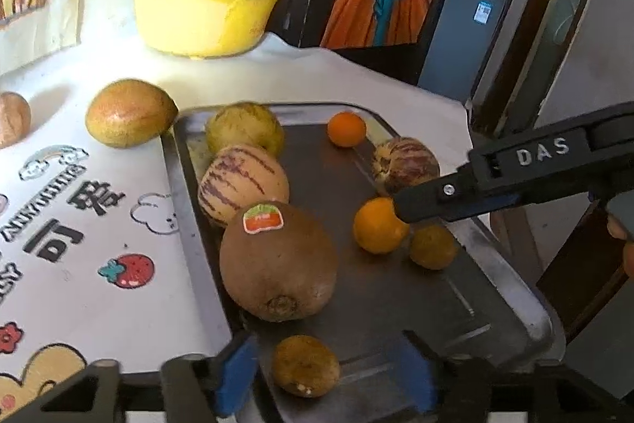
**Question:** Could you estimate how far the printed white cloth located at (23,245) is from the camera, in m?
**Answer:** It's roughly 0.190 m from the lens.

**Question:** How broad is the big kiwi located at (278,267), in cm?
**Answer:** Best guess: 5.7 cm.

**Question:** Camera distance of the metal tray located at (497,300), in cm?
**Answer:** Somewhere near 24.6 cm.

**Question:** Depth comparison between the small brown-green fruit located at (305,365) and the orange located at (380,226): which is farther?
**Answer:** Probably the orange.

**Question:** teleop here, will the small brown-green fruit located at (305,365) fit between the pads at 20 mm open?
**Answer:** no

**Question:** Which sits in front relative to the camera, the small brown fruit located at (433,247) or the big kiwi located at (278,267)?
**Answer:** It looks like the big kiwi is nearer.

